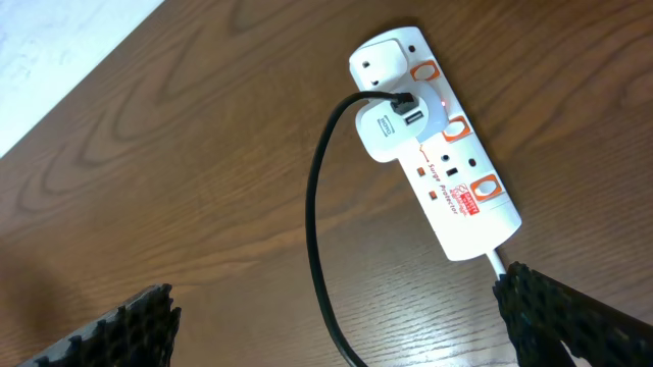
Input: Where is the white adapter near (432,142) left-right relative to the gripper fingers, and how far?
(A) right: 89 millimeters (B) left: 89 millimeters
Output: A
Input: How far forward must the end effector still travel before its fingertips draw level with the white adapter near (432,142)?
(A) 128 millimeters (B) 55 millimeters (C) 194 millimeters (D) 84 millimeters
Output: C
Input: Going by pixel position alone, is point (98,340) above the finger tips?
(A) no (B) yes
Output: A
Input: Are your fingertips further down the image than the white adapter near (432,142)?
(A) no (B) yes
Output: B
